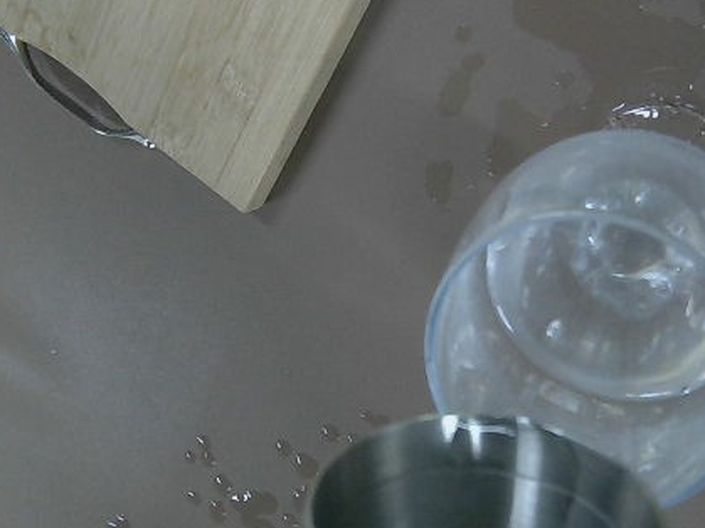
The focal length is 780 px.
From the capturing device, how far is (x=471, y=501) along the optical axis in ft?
0.537

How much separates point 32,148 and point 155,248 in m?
0.094

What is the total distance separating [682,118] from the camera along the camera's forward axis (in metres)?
0.304

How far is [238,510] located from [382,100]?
25.9cm

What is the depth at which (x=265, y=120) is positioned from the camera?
0.367m

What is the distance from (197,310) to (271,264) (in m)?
0.058

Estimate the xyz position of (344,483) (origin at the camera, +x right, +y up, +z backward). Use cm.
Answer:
(-0.2, -4.4, -15.7)

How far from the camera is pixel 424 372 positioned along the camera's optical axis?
0.387m

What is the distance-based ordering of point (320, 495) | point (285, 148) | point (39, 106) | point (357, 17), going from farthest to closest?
point (39, 106) > point (285, 148) > point (357, 17) > point (320, 495)

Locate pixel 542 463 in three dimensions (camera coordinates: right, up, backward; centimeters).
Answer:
(3.9, -4.1, -15.8)

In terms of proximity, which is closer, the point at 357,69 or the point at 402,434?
the point at 402,434

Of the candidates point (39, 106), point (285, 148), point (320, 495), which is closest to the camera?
point (320, 495)

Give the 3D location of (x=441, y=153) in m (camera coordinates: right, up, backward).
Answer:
(0.040, 0.050, -0.352)

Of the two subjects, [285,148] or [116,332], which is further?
[116,332]

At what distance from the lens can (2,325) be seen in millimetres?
507

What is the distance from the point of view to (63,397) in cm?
50.1

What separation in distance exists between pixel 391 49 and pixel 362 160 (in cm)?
5.2

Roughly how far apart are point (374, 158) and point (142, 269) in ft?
0.521

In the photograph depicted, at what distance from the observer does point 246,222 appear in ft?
1.335

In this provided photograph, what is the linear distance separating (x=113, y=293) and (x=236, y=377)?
0.291 feet

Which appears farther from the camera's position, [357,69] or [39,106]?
[39,106]

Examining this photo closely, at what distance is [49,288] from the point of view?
0.479 metres

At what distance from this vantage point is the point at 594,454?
0.495 feet
